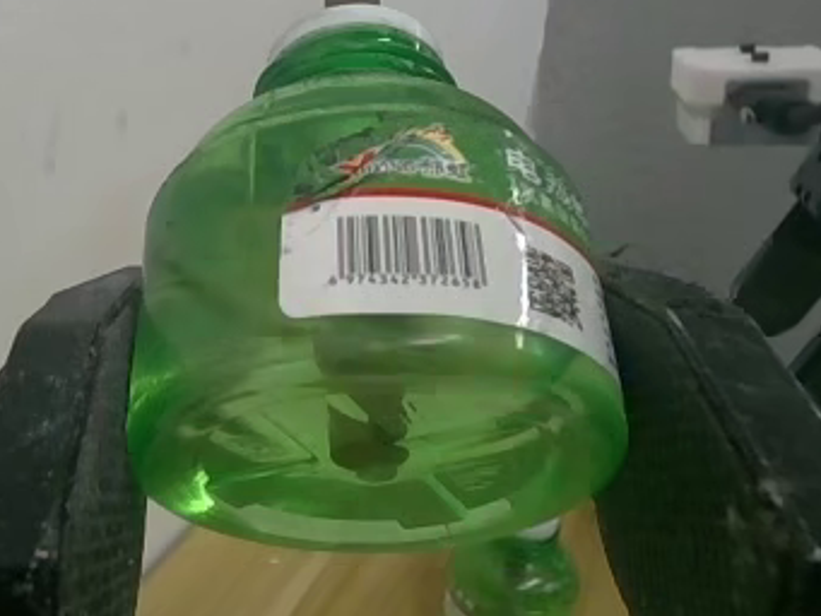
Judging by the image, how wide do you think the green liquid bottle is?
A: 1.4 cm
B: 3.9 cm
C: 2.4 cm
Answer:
B: 3.9 cm
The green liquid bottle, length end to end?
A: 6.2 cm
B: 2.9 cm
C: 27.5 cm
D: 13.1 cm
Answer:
A: 6.2 cm
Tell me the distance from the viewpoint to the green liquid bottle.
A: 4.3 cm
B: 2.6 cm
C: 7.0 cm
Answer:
C: 7.0 cm
